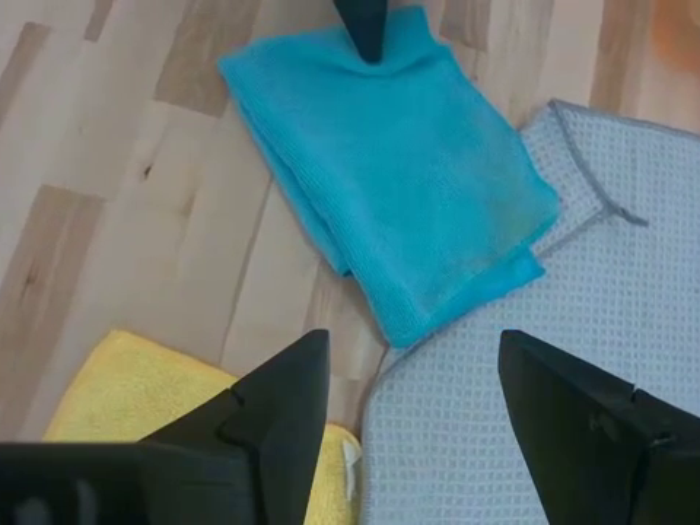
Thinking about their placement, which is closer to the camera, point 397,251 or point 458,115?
point 397,251

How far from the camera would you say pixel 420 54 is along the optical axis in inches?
13.35

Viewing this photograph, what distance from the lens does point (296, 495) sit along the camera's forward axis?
78 mm

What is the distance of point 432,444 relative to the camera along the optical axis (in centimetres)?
30.3

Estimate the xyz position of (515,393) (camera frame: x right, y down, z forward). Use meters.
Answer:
(0.035, 0.028, 0.098)

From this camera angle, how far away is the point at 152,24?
0.324 metres

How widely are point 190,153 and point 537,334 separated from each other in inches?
10.46

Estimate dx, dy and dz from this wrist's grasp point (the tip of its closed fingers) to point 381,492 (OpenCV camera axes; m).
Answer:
(0.004, 0.120, 0.176)

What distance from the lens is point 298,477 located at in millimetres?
78

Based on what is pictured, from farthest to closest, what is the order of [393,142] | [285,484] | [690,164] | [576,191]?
[690,164], [576,191], [393,142], [285,484]

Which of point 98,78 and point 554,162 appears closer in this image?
point 98,78

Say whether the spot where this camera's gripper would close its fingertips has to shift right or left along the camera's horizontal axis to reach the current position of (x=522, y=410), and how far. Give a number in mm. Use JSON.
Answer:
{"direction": "right", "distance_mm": 19}

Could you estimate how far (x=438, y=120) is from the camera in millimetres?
335

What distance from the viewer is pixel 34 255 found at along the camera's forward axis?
289 mm

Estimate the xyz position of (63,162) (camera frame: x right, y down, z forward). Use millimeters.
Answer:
(-178, -62, 301)

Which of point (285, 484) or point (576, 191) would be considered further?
point (576, 191)

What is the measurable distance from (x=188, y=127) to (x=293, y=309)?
5.46 inches

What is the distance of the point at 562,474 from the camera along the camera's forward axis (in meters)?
0.079

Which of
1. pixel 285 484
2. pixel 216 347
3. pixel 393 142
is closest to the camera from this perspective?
pixel 285 484

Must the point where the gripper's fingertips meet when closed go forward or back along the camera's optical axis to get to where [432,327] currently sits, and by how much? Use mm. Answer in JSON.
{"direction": "forward", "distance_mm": 199}

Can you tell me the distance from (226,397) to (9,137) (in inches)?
12.27

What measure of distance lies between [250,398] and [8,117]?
0.321m

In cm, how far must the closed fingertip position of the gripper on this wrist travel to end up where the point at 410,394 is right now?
21.0

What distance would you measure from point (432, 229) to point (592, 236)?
0.425 ft

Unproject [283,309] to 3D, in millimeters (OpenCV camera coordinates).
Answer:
(-42, 30, 306)

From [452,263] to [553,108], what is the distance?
14.7 cm

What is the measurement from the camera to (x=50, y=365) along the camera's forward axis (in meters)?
0.280
